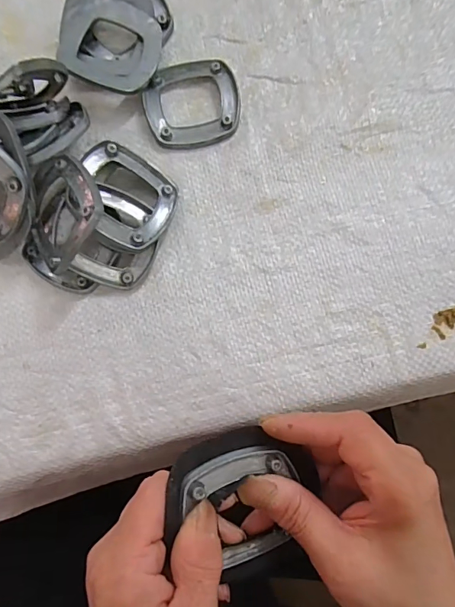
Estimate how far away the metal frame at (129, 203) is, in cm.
26.3
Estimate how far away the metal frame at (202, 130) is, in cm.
28.4
